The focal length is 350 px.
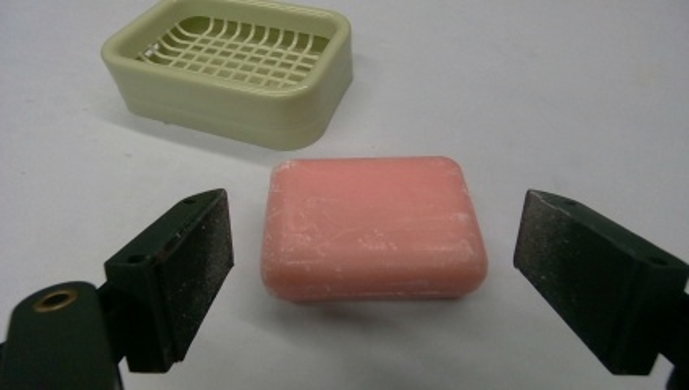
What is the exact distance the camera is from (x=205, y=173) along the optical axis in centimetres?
17.4

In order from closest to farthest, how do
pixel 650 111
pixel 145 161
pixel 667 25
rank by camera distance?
pixel 145 161 < pixel 650 111 < pixel 667 25

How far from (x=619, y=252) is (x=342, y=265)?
0.072 meters

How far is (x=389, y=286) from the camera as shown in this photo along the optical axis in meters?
0.117

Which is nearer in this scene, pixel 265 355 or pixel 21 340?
pixel 21 340

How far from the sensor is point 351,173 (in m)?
0.134

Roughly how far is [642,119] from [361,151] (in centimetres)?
16.0

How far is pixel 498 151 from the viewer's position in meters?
0.181

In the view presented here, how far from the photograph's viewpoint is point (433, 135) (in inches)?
7.42

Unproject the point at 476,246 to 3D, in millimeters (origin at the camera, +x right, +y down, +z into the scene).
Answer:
(44, 17, 117)

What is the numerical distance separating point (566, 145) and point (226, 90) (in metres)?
0.174

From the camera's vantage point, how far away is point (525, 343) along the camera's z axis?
127 millimetres

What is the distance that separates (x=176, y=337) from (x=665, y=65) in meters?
0.306

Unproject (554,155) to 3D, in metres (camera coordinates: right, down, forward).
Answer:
(0.108, -0.020, 0.180)

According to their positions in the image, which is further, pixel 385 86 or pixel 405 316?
pixel 385 86

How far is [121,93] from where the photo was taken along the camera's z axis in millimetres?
192

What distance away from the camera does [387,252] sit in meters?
0.115

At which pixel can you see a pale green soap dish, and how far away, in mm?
(236, 69), 196 mm
